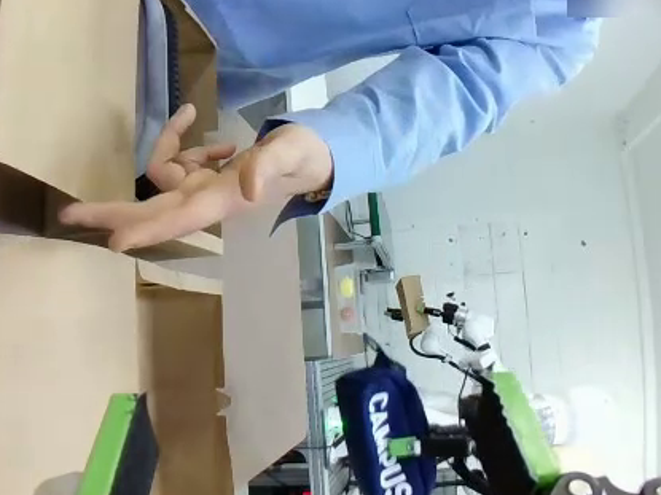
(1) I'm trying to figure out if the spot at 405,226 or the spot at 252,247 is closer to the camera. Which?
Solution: The spot at 252,247
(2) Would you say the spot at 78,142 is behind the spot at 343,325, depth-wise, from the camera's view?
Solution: No
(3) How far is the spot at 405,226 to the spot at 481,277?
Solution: 2 ft
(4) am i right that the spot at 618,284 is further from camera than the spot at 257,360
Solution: Yes
